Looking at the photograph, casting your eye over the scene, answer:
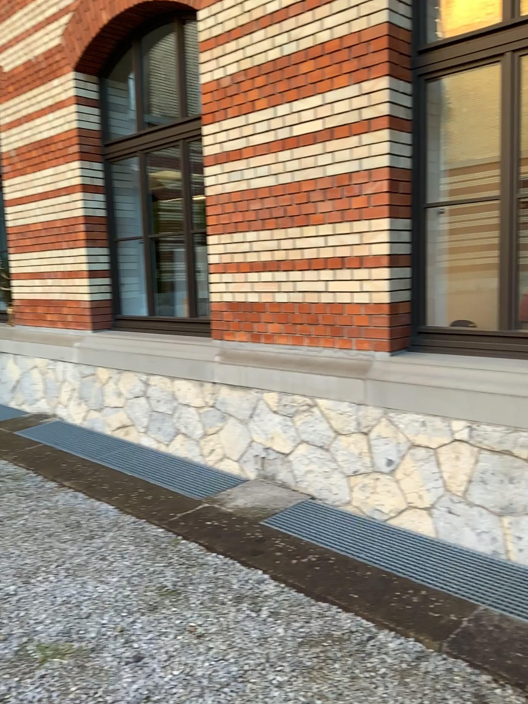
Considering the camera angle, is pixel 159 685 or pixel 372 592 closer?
pixel 159 685

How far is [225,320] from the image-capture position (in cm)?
465

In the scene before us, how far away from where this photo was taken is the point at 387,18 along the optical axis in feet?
11.6

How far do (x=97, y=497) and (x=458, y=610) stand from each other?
245 cm

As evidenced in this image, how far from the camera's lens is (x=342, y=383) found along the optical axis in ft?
12.8

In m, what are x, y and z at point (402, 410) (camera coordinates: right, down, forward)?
(0.78, 0.33, 3.58)

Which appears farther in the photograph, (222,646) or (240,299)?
(240,299)

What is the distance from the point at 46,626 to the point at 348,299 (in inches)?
94.0

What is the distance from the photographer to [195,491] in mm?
4257

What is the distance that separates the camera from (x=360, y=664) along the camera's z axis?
2.44 m

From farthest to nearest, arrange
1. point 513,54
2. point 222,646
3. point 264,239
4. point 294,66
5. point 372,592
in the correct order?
point 264,239, point 294,66, point 513,54, point 372,592, point 222,646

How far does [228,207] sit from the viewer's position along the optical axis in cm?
449

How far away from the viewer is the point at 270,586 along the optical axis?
119 inches

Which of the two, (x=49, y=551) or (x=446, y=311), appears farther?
(x=446, y=311)

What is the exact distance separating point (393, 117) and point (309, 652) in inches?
110

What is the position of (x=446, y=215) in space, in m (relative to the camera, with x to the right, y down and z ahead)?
(1.20, -0.89, 4.15)

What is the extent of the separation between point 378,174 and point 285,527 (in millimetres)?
2098

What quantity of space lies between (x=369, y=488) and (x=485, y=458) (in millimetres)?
790

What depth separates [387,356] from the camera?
368 centimetres

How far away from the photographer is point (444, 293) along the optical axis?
13.7 ft

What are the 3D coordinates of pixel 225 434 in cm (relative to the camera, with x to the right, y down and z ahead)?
(-28, 60, 463)

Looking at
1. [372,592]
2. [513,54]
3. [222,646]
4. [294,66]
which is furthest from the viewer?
[294,66]

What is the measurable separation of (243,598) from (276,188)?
2.54m
